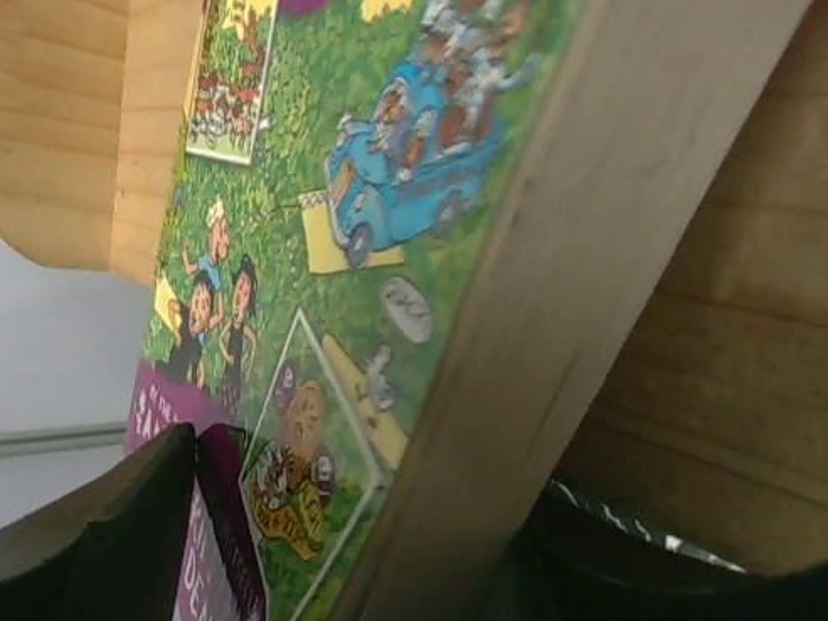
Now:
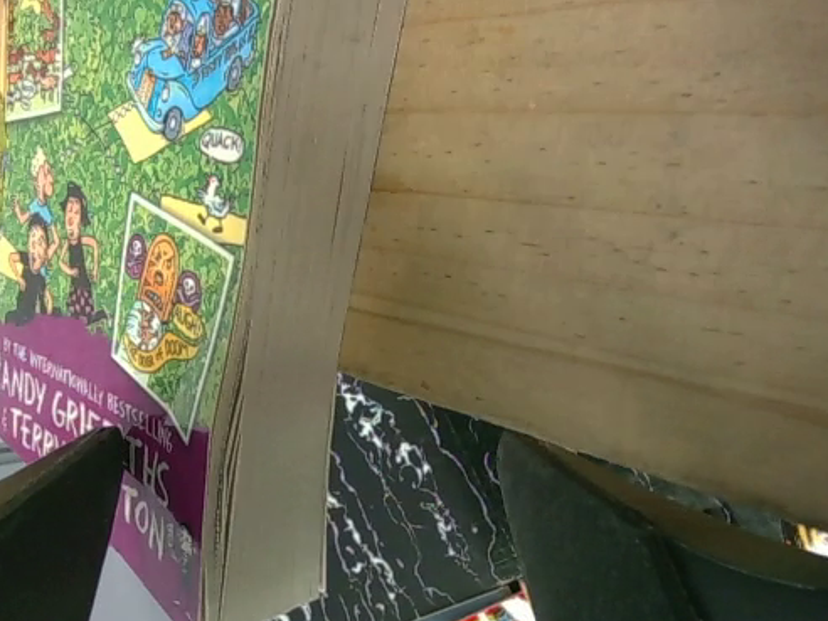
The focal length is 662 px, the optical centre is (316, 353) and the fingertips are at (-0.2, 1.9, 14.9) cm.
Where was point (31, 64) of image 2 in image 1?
[223, 97]
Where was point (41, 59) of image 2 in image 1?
[236, 95]
